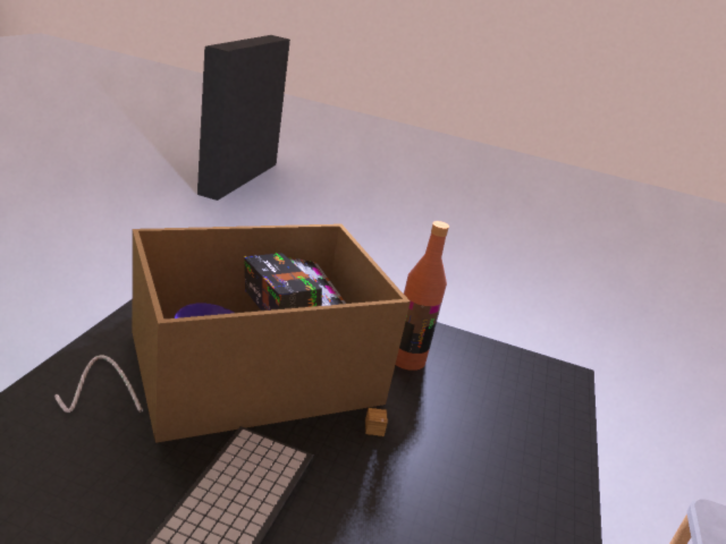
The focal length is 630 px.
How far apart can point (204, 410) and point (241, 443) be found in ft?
0.249

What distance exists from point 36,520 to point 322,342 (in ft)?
1.496

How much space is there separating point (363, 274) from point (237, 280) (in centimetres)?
25.2

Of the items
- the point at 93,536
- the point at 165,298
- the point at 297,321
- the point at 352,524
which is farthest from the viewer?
the point at 165,298

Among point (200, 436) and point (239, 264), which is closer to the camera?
point (200, 436)

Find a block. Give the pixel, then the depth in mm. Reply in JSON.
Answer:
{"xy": [376, 422], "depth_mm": 1046}

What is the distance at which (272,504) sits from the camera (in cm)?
87.6

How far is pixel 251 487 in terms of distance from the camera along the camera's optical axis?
2.938ft

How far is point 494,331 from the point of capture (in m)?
2.639

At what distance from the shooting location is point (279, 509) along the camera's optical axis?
0.875 metres

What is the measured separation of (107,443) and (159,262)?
337 mm

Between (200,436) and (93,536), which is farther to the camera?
(200,436)

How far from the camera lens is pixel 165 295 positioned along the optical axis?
117.3cm

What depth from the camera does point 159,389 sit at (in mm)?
916

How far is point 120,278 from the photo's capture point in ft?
8.229

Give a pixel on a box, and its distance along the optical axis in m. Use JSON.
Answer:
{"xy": [279, 283], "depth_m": 1.036}

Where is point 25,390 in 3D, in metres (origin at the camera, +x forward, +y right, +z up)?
(1.013, -0.546, -0.192)

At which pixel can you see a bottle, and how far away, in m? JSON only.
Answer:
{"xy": [423, 302], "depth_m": 1.169}

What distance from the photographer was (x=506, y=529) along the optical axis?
929mm

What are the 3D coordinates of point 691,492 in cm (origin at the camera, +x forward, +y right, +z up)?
(197.5, 103.5, -69.6)
